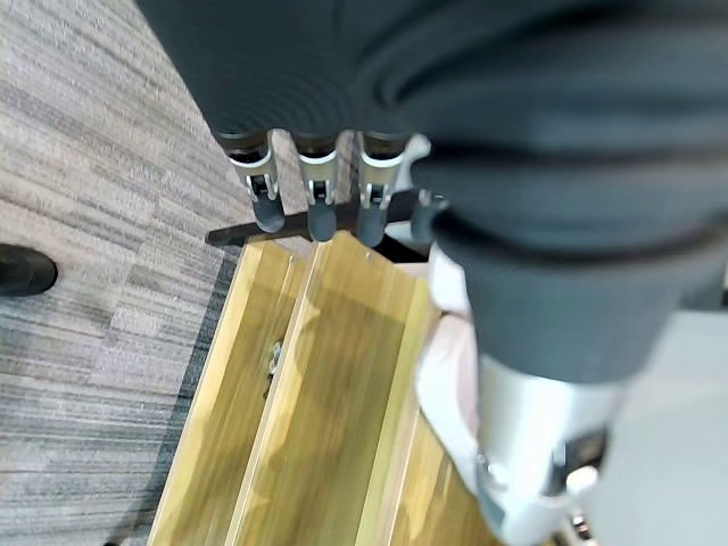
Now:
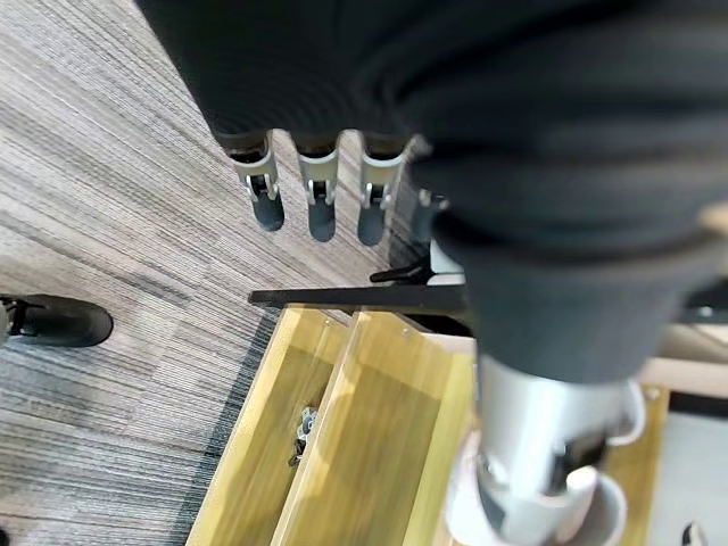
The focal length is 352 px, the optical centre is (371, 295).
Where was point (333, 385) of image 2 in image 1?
[297, 313]
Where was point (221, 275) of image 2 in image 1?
[172, 215]
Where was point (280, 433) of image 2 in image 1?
[251, 370]
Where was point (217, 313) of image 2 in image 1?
[173, 255]
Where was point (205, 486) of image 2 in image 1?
[181, 427]
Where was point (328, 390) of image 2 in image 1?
[292, 320]
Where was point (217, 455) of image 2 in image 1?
[191, 397]
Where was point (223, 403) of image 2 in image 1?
[191, 347]
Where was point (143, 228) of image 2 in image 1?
[76, 162]
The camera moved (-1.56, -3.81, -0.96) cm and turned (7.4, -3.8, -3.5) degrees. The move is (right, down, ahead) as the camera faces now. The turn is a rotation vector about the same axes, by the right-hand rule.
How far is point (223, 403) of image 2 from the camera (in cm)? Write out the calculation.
Same point in image 1: (191, 347)
Lens distortion: small
Without the rotation = (191, 347) rotated by (-7.4, 3.8, 3.5) degrees = (211, 382)
Disparity in y = 382 - 403 = -21 px
Pixels from centre = 382 - 295 = 87 px
Depth = (focal length * move down - pixels from centre * move ahead) / disparity = (352 * (-3.81) - 87 * (-0.96)) / (-21) = (-1341.12 - (-83.52)) / (-21) = -1257.6 / (-21) = 59.9 cm
